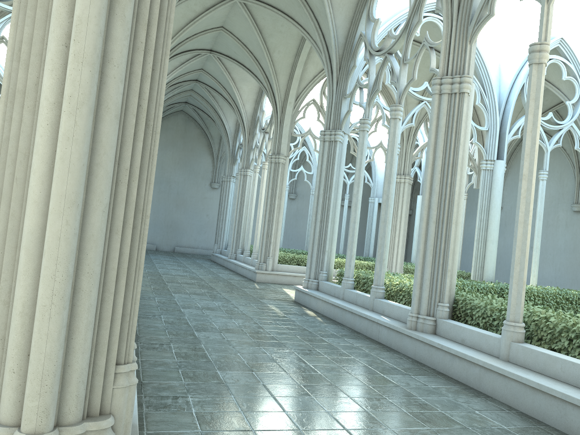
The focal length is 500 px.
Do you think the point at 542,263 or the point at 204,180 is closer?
the point at 542,263

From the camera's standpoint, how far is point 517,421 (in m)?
4.72

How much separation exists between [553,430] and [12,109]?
195 inches

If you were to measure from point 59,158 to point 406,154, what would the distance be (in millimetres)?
16390

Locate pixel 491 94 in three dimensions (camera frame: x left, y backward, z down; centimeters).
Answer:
(-525, -1307, -321)

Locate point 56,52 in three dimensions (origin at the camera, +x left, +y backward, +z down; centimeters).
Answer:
(99, -213, -70)

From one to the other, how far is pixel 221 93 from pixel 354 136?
820 cm

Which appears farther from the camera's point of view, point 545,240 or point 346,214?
point 346,214

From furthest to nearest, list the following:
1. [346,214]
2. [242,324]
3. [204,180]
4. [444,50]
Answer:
[204,180], [346,214], [242,324], [444,50]

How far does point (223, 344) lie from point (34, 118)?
4870mm

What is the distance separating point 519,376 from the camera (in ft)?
16.7

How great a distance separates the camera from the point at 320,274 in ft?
37.6

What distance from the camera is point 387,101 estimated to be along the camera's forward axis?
57.4ft

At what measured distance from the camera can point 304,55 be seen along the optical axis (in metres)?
15.2

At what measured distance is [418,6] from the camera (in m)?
8.83

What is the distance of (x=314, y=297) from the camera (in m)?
10.8

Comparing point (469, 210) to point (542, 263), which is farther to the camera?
point (469, 210)

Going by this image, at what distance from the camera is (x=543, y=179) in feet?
45.0

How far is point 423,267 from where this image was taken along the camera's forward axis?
7286 millimetres

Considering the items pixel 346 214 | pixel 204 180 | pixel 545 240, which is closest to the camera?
pixel 545 240

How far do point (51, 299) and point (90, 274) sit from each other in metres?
0.19

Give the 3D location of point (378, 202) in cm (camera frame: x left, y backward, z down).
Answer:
(-466, -2641, -79)

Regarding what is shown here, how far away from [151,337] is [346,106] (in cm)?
730
